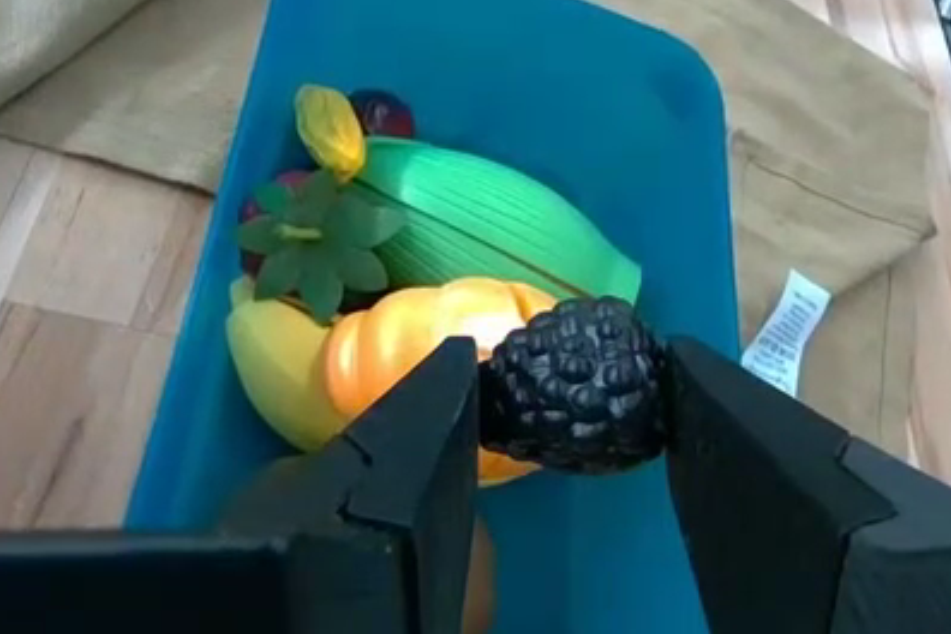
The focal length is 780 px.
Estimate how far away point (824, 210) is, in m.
0.326
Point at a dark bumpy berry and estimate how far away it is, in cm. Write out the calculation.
Pixel: (572, 380)
Endpoints: (573, 298), (573, 471)
Size in pixels = 471 - 298 = 173 px
Physical size: about 2.3 cm
Distance from the camera = focal length * physical size / size in pixels = 780 * 2.3 / 173 = 10.4 cm
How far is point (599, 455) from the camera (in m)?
0.100
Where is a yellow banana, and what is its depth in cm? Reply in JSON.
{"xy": [272, 368], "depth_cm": 17.8}
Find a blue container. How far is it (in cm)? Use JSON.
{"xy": [688, 118], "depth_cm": 23.0}
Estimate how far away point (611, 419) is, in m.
0.099
